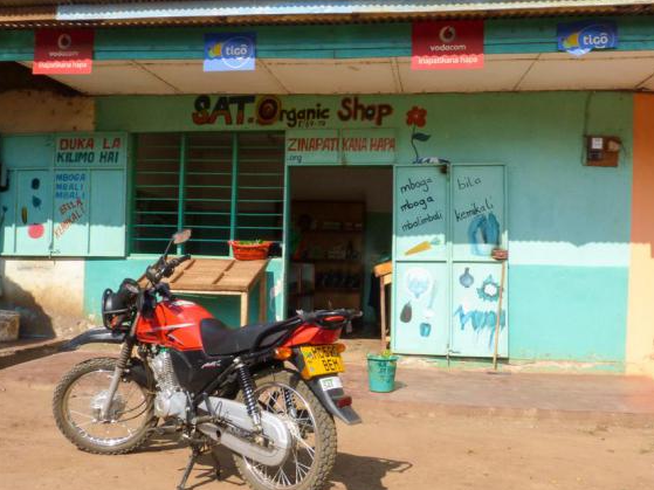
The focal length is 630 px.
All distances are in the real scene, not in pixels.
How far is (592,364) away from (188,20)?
224 inches

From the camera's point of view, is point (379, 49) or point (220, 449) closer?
point (220, 449)

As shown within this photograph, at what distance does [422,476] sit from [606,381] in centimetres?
359

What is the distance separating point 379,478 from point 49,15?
6.11 metres

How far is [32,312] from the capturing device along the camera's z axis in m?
8.08

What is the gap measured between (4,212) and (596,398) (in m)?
7.41

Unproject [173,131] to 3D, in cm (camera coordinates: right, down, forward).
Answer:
(-195, -144, 806)

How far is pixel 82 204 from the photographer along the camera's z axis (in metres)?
8.12

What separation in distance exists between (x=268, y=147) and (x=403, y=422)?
178 inches

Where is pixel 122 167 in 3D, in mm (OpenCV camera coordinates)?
(-2610, -981, 8069)

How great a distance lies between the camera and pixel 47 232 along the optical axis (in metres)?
8.16

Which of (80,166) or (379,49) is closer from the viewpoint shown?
(379,49)

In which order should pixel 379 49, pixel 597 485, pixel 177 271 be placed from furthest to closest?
1. pixel 177 271
2. pixel 379 49
3. pixel 597 485

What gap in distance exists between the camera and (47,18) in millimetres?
7000

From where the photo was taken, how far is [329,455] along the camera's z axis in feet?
10.1

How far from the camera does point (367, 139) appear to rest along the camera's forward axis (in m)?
7.57

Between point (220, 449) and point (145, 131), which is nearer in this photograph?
point (220, 449)

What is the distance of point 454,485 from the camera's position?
369 cm

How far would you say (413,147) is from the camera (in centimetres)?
748

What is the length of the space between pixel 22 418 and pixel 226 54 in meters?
3.94

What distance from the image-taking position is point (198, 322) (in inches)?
143

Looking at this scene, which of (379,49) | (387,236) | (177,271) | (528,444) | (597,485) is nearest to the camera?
(597,485)

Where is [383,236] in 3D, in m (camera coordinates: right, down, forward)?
(1.03, -0.15, 11.59)
